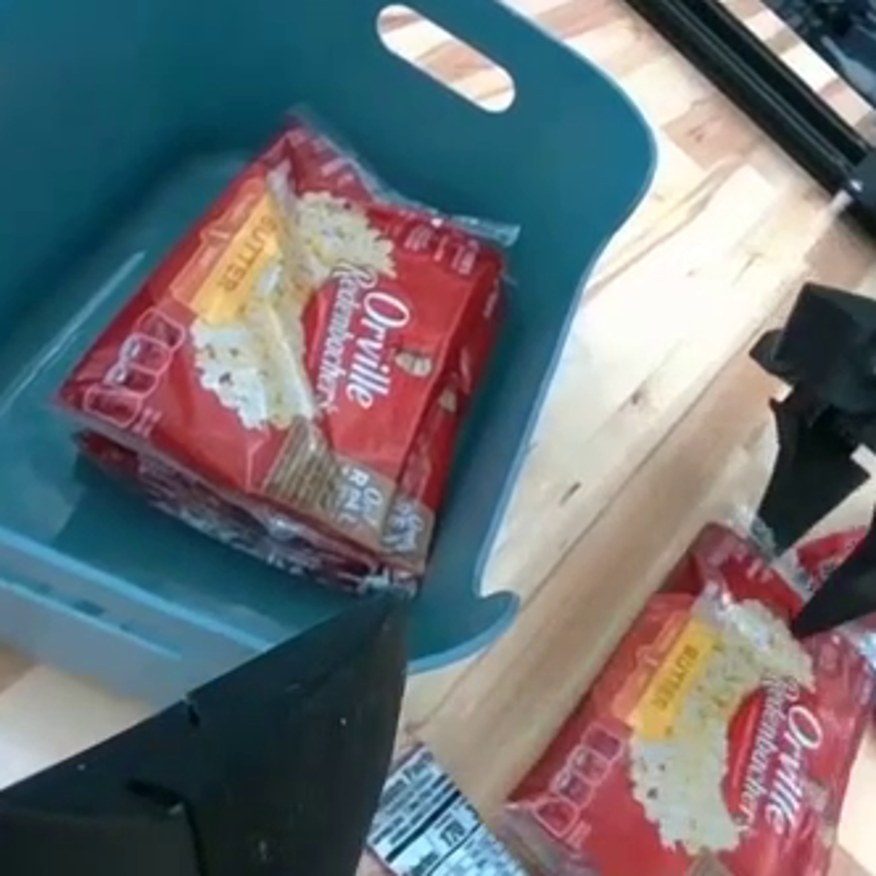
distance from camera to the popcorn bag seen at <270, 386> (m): 0.281
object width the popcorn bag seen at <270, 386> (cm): 11.6
